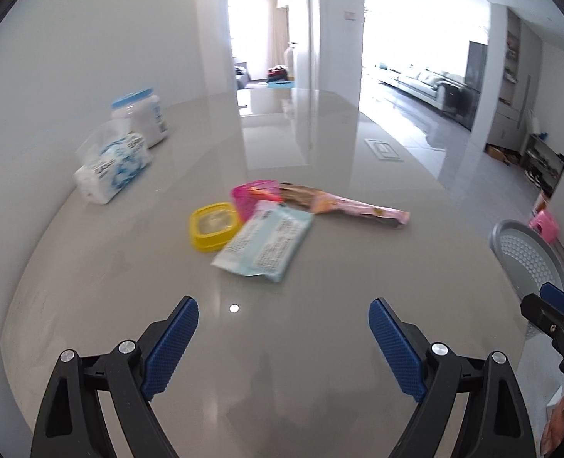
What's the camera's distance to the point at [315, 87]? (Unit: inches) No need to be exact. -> 78 in
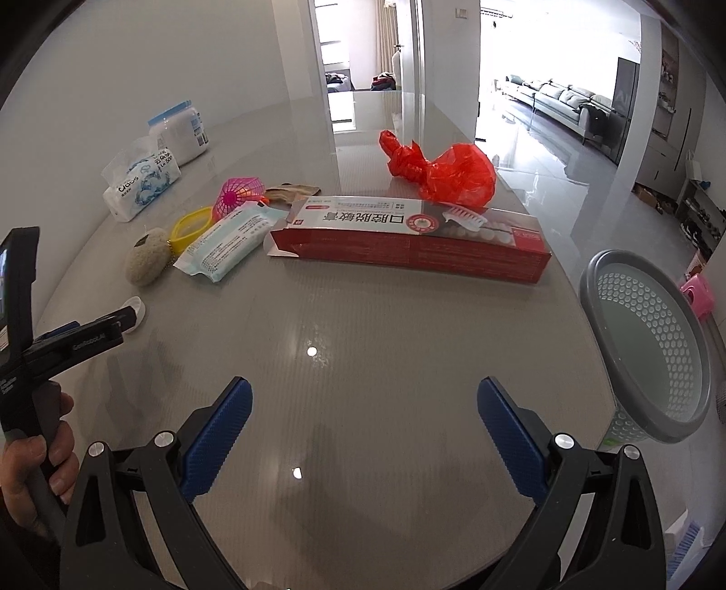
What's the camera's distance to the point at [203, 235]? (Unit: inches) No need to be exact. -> 10 in
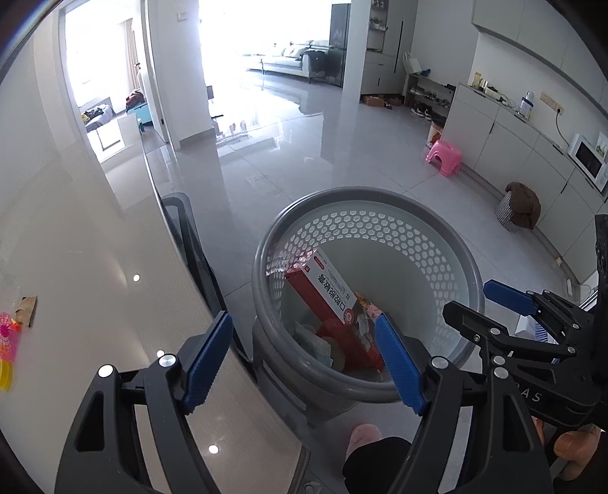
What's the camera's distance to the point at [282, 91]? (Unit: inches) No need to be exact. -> 118 in
